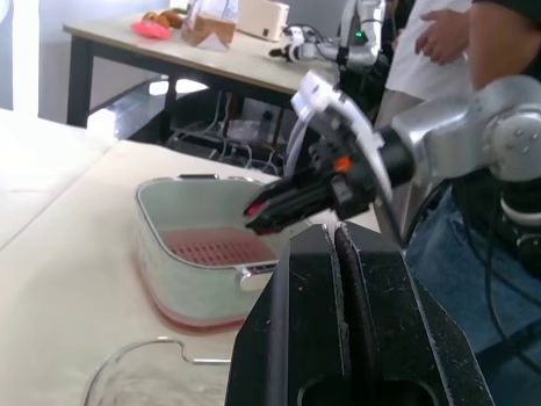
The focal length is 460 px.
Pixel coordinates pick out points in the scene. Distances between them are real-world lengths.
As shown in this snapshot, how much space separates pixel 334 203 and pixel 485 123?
12.8 cm

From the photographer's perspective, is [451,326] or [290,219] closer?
[451,326]

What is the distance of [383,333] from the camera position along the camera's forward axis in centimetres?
6.1

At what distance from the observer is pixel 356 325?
6.5 cm

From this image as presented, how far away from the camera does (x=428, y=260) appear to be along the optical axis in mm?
724

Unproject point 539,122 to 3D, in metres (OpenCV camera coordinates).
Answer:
(0.191, -0.058, 0.313)

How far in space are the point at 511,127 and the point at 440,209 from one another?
16.84 inches

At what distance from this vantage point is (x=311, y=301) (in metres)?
0.066

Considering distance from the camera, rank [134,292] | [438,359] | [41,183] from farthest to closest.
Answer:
[41,183]
[134,292]
[438,359]

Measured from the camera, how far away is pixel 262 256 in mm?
440

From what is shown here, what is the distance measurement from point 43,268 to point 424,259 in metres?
0.562

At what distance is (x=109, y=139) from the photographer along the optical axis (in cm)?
68.0

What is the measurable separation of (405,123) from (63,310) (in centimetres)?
30.7

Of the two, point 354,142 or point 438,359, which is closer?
point 438,359

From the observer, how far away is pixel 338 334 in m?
0.062

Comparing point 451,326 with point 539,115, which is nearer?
point 451,326

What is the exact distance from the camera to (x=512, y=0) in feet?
1.829

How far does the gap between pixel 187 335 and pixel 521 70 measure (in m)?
0.552

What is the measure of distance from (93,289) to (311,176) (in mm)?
209

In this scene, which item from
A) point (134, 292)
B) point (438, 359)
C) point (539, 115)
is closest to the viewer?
point (438, 359)

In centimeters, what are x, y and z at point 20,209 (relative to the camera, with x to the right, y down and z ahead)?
(-25.7, 0.6, 47.8)

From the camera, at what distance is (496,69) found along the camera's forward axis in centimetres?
59.7

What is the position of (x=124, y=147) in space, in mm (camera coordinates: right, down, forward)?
(-209, -80, 668)
